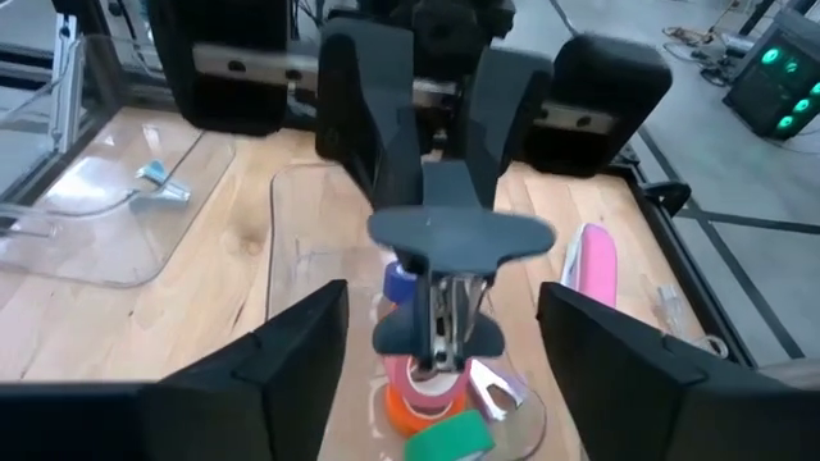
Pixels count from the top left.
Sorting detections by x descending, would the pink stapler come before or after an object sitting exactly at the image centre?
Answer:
Before
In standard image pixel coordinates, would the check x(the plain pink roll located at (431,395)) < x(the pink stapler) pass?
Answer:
Yes
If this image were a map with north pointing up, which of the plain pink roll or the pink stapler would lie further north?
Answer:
The pink stapler
